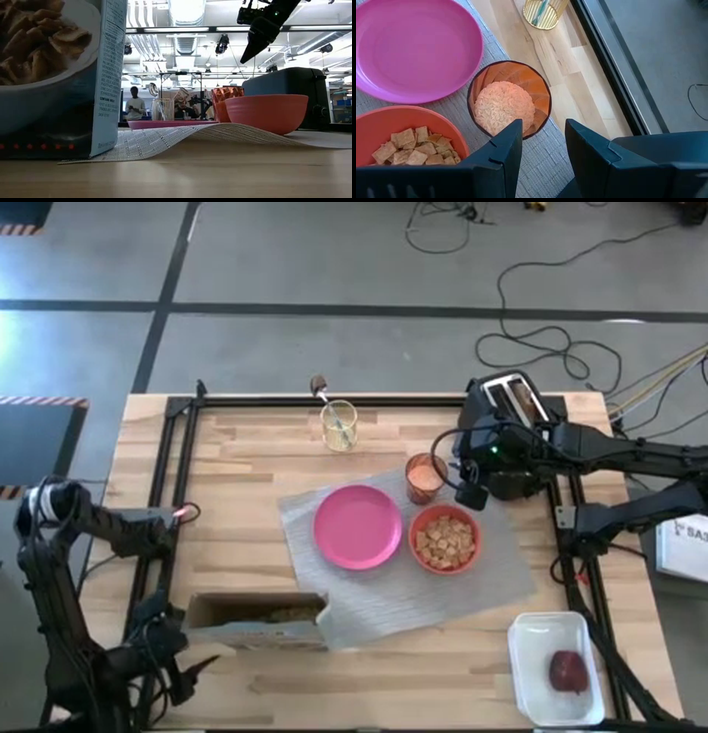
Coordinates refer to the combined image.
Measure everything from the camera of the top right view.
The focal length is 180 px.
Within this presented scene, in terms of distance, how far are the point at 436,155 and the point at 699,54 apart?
8.366ft

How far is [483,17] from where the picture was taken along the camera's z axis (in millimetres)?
348

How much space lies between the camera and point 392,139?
22.5 centimetres

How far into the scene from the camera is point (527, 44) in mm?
353

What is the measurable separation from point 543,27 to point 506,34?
0.080 meters

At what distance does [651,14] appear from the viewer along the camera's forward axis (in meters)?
1.869

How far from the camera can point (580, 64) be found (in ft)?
1.211

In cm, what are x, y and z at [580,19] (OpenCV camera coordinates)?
(11.4, -18.5, 40.6)

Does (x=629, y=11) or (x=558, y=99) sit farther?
(x=629, y=11)

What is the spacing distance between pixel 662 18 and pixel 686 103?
95.8 centimetres

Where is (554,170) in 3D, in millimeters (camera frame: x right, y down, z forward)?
(39, 115, 289)

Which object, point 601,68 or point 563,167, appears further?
point 601,68

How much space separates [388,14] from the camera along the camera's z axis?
0.970 feet

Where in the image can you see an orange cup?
(509, 104)

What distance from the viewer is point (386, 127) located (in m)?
0.226

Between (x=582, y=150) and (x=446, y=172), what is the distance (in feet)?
0.204

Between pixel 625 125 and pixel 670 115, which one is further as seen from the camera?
pixel 670 115

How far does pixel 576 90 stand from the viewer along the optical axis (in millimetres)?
349
